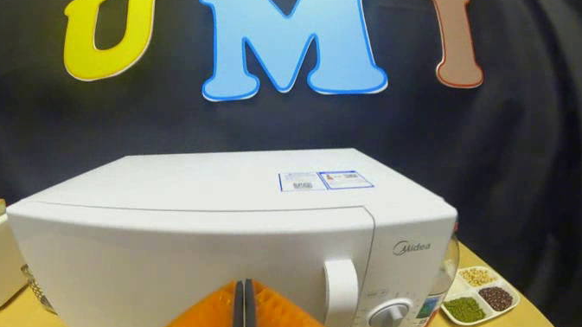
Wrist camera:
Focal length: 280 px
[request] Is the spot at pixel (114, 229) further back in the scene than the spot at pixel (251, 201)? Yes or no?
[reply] No
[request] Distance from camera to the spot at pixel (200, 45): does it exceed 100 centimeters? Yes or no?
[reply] No
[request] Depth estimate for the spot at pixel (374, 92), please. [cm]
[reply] 51.3
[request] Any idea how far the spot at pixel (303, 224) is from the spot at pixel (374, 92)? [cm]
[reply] 42.8
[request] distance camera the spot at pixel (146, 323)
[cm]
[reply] 18.4
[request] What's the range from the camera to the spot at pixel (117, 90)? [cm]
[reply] 51.4
